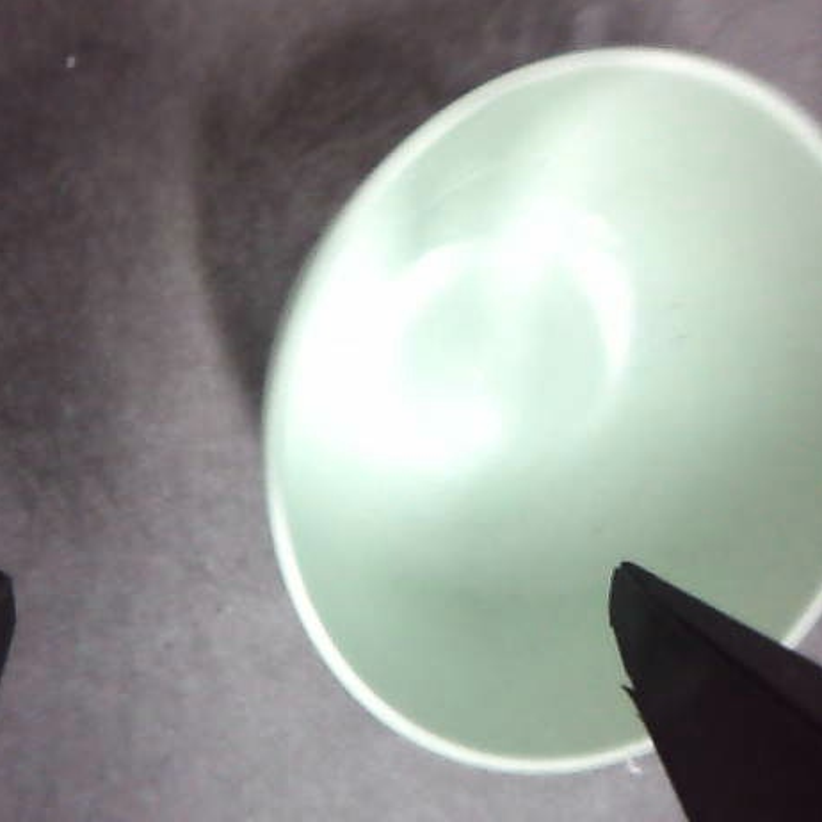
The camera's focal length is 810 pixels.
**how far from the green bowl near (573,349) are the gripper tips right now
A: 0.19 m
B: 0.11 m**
B

